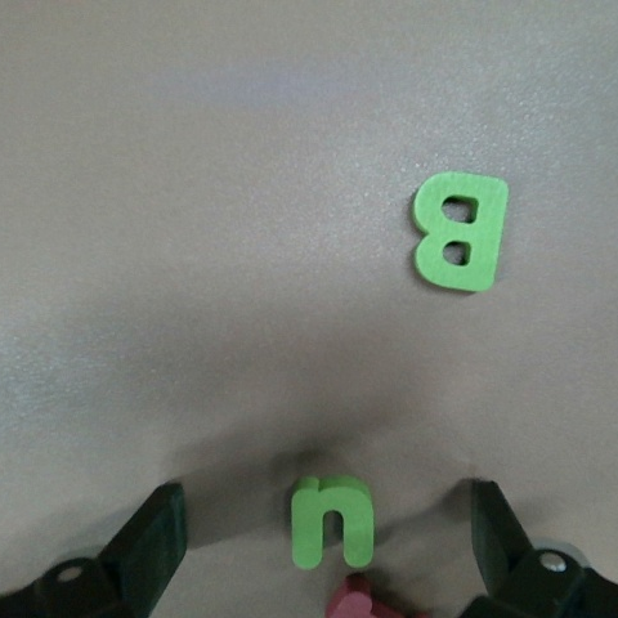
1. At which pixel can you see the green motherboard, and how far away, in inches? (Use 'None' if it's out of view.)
None
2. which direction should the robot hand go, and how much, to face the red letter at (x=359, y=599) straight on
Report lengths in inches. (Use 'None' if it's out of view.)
right by 0.4 inches, then down by 0.8 inches
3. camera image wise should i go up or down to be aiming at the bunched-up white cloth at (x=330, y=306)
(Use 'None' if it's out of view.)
None
